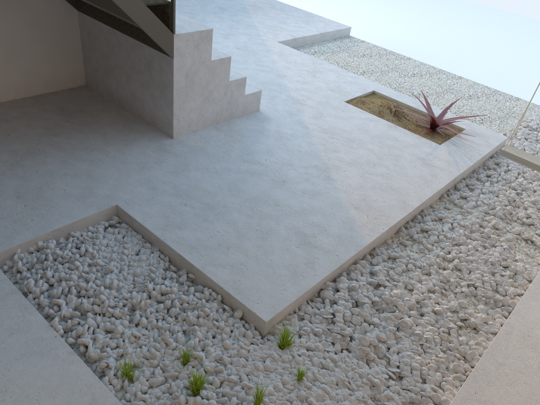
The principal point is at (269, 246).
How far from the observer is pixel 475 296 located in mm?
2703

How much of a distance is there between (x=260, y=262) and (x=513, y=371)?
1.36 metres

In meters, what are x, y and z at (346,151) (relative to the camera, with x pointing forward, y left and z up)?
(3.64, -0.60, 0.74)

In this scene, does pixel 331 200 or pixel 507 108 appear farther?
pixel 507 108

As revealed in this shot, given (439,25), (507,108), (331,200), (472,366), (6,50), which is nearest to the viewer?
(472,366)

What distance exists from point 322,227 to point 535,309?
1277mm

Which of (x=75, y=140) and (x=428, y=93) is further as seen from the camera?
(x=428, y=93)

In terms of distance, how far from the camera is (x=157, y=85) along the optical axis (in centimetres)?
328

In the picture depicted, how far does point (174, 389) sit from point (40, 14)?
9.80 ft

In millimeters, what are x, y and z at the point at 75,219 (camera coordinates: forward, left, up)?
(2576, 1075, 152)

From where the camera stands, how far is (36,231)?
246 cm

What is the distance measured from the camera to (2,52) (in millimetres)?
3325

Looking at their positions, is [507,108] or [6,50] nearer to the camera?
[6,50]

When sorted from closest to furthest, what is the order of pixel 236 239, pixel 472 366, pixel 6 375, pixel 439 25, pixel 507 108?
pixel 6 375
pixel 472 366
pixel 236 239
pixel 507 108
pixel 439 25

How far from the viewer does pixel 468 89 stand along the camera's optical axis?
5546 millimetres

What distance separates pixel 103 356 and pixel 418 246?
2008 mm

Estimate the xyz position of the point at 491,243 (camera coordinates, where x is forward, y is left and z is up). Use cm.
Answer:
(311, -148, 2)

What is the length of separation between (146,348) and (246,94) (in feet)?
7.93

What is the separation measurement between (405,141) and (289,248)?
6.21ft

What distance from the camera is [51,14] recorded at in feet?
11.3

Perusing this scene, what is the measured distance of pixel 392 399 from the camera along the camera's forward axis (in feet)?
6.76

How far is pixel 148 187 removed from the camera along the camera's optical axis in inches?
114

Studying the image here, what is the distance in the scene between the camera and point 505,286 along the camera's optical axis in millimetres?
2787
